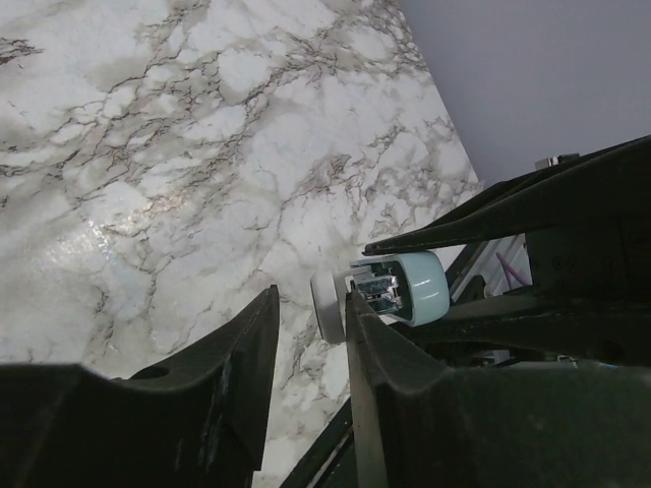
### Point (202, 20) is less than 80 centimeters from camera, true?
Yes

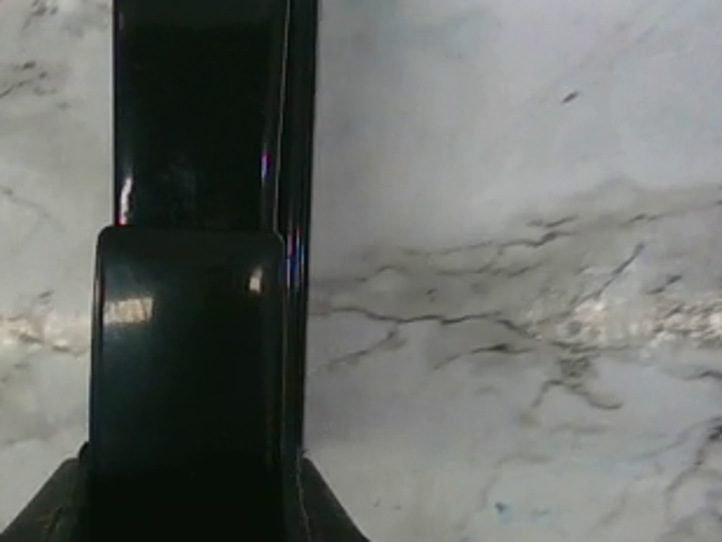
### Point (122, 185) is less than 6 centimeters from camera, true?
No

